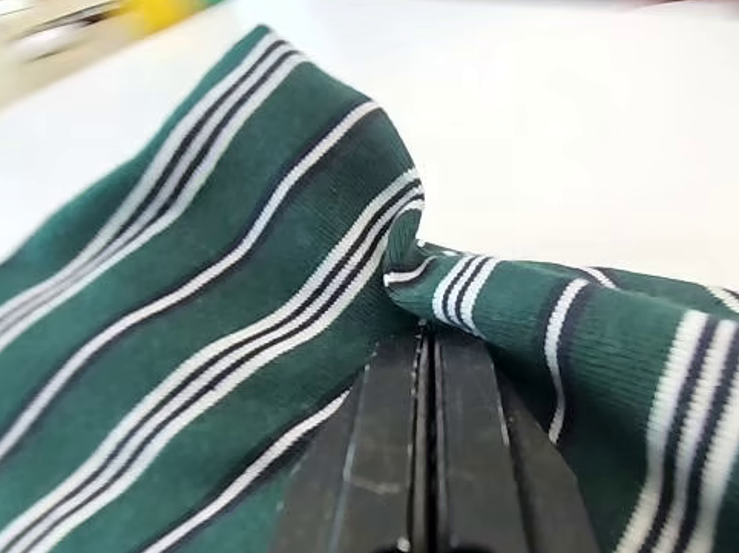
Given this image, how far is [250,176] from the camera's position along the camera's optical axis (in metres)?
0.110

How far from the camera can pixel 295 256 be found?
0.106 metres

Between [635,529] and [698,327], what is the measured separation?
0.109 feet

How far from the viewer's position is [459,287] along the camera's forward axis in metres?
0.081

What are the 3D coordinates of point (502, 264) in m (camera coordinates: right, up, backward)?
(0.024, 0.002, -0.083)

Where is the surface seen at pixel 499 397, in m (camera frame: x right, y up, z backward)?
(0.019, -0.018, -0.065)

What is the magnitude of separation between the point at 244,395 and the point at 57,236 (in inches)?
2.25

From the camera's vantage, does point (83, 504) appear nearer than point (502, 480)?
No

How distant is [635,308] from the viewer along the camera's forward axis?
6.8 centimetres

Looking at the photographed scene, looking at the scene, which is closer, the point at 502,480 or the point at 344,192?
the point at 502,480

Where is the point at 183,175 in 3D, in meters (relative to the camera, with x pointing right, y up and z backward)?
(-0.042, 0.022, -0.113)

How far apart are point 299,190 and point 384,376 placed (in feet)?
0.168

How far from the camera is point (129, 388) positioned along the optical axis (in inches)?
4.05

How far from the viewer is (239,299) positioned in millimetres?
108

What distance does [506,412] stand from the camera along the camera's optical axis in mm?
64

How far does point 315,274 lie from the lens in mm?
104

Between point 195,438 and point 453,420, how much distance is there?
0.187ft

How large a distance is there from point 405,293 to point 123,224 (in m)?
0.070

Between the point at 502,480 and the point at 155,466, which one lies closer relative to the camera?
the point at 502,480

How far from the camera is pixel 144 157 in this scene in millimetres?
114

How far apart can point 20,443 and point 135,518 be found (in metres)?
0.036
